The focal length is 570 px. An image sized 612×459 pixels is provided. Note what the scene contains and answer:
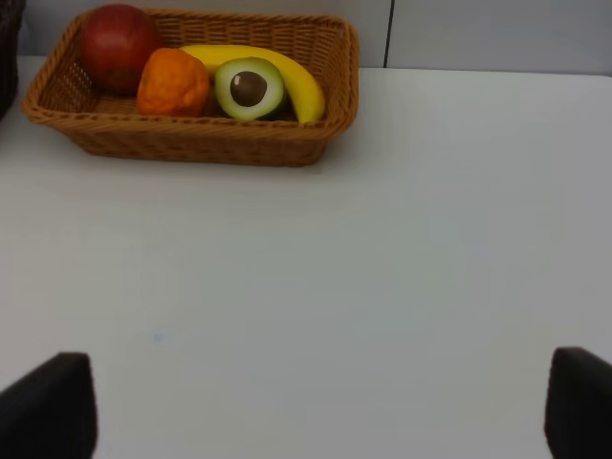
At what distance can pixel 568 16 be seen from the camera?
0.623 m

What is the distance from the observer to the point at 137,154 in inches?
21.44

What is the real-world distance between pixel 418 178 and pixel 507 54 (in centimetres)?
22.4

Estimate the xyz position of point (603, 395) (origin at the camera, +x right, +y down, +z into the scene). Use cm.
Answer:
(5.1, 2.7, 9.9)

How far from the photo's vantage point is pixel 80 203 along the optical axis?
519mm

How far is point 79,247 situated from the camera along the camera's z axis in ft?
1.588

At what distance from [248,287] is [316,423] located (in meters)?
0.123

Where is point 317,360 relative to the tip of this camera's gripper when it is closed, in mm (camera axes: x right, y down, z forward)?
(5, 61, 294)

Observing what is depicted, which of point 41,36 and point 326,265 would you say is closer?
point 326,265

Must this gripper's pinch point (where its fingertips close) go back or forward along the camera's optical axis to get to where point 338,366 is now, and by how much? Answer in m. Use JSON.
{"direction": "forward", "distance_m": 0.291}

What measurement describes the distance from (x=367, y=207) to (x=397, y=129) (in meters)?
0.122

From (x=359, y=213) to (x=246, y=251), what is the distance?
0.354ft

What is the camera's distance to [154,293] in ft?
1.486

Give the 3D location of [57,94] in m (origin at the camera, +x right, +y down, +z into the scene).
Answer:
(-0.227, -0.128, 0.535)

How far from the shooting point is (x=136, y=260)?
0.475m

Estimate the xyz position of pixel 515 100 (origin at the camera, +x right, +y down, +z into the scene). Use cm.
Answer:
(23.0, -14.4, 63.2)

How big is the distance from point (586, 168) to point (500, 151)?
0.264ft

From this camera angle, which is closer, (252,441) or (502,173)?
(252,441)

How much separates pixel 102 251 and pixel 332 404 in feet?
0.753

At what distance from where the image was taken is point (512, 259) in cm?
48.0

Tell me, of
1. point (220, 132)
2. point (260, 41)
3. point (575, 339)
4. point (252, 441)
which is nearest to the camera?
point (252, 441)

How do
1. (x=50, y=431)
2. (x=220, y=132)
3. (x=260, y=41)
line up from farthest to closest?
1. (x=260, y=41)
2. (x=220, y=132)
3. (x=50, y=431)

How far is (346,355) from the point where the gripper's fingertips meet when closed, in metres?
0.304

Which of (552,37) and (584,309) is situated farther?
(552,37)

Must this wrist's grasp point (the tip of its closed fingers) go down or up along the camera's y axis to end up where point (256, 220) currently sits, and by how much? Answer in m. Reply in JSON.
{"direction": "up", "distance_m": 0.042}

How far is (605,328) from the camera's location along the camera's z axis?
43.5 centimetres

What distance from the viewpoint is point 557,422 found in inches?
4.53
